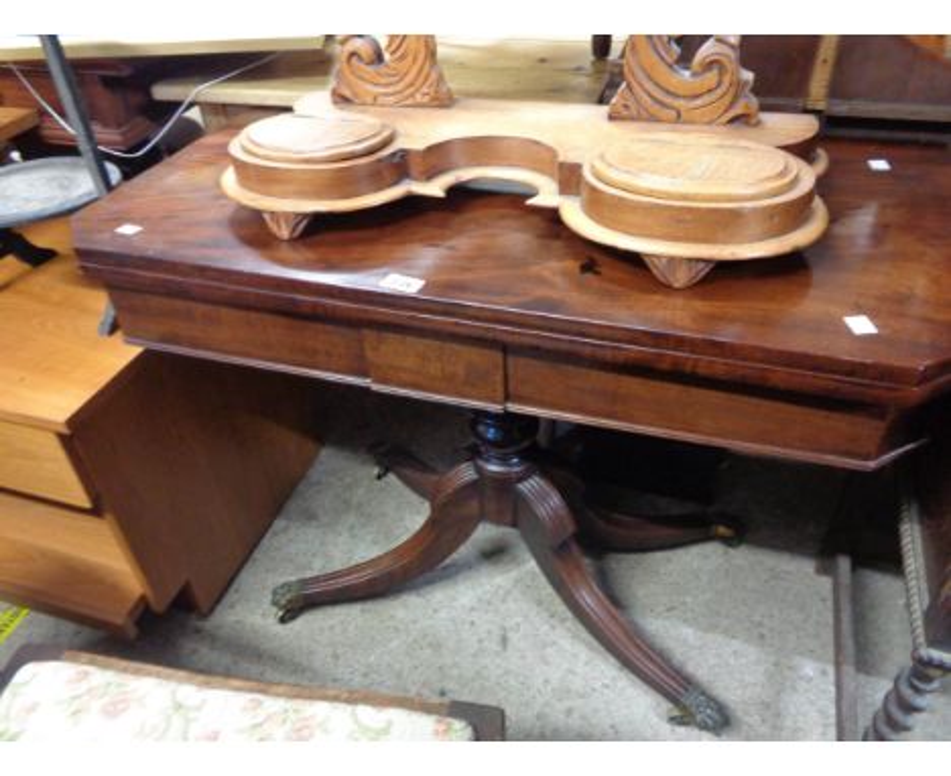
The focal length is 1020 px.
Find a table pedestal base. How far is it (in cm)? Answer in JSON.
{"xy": [545, 539], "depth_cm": 145.6}
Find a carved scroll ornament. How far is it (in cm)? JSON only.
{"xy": [683, 84], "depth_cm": 111.2}
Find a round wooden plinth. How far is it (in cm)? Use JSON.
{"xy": [695, 204], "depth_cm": 95.7}
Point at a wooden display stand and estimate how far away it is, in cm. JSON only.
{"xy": [572, 155], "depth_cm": 108.3}
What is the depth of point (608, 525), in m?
1.642
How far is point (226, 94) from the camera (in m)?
1.514
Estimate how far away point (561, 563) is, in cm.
148.4
